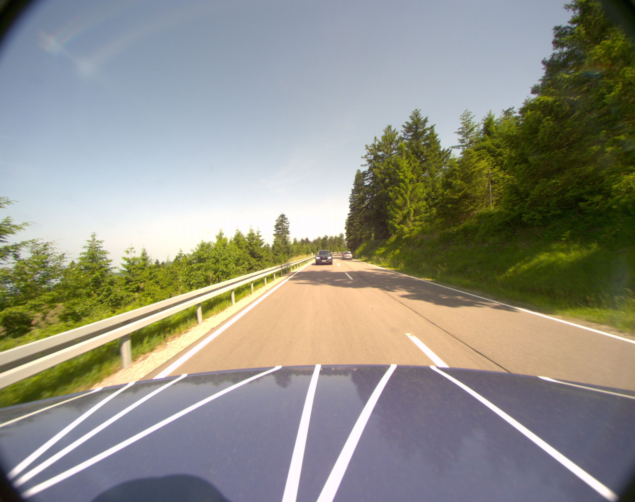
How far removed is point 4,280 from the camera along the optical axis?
738 cm

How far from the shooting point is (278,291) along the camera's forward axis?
958cm

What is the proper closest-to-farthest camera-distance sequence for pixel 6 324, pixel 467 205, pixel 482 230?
pixel 6 324 → pixel 482 230 → pixel 467 205

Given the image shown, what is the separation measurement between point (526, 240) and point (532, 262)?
1.94 m

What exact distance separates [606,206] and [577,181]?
1417mm

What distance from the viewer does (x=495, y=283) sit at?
9.93 metres

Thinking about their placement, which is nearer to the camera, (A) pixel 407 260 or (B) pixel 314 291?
(B) pixel 314 291

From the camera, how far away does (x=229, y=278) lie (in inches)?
1043

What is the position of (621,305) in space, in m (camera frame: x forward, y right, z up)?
(5.79, 7.85, -1.33)

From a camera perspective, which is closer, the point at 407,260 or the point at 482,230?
the point at 482,230

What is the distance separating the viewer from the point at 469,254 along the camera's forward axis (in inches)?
534

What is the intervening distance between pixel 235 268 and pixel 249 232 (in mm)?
16243

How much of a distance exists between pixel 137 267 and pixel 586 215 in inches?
1604

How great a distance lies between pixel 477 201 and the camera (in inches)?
720

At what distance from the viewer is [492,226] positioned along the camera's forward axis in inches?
508

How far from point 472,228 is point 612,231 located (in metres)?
7.20

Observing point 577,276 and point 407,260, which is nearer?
point 577,276

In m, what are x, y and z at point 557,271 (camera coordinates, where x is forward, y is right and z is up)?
(7.90, 8.46, -0.65)

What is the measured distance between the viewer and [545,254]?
9.08 m

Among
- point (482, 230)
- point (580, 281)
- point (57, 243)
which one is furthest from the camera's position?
point (482, 230)

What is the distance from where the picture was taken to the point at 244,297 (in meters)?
8.48

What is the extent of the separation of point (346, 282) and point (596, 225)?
984 centimetres

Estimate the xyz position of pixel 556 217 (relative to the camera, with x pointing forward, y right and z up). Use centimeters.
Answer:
(965, 1030, 154)
